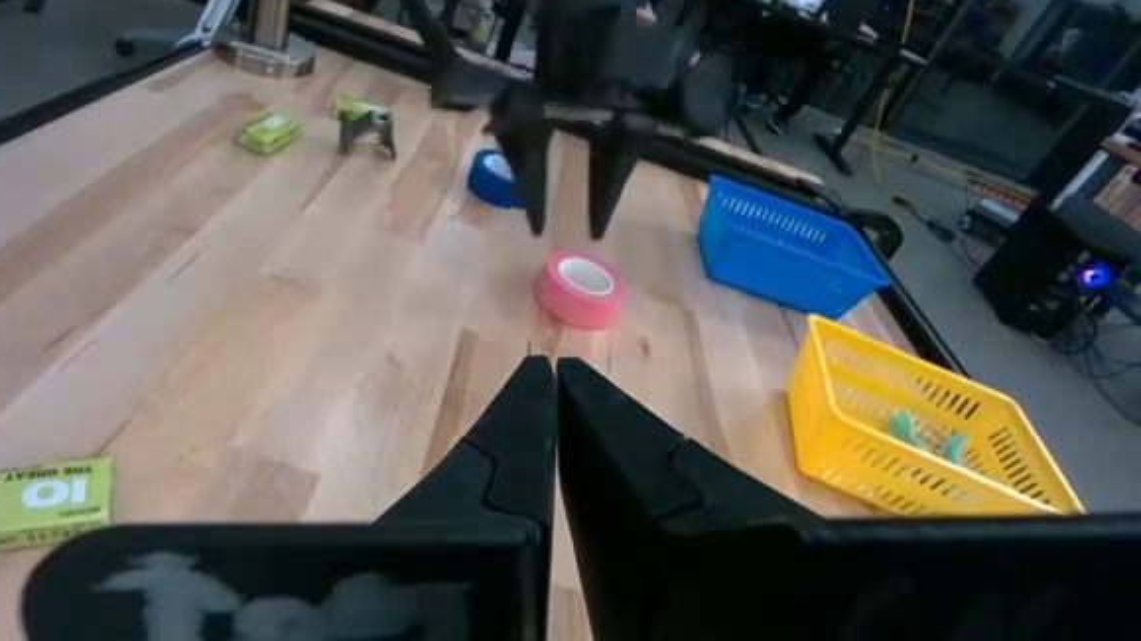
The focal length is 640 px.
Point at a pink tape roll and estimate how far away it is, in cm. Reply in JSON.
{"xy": [578, 286], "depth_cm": 45.2}
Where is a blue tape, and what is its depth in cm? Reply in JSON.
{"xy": [491, 180], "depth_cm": 54.7}
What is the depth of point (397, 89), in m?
0.693
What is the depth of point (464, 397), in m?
0.359
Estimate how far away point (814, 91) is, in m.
4.202
